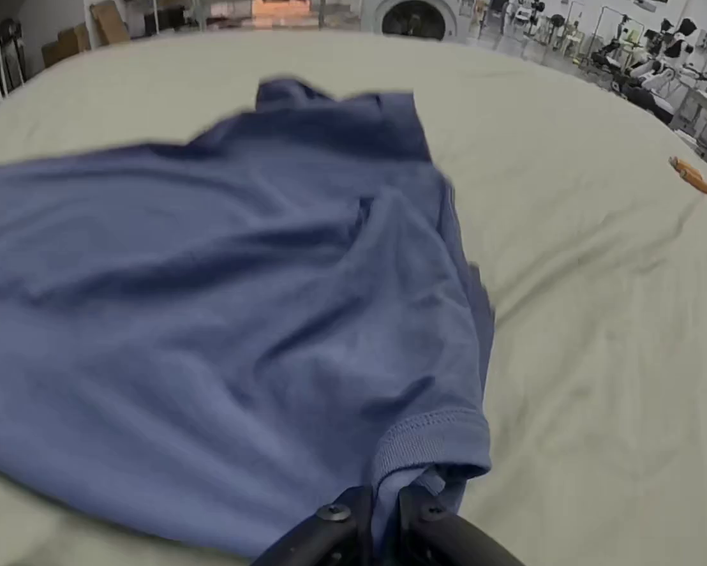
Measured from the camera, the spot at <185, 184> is 264 mm away.
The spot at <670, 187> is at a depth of 381 mm.
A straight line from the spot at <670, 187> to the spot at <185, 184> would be 599 mm long.
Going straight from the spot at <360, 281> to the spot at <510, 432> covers 102 mm.
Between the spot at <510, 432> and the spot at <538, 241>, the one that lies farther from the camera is the spot at <538, 241>.
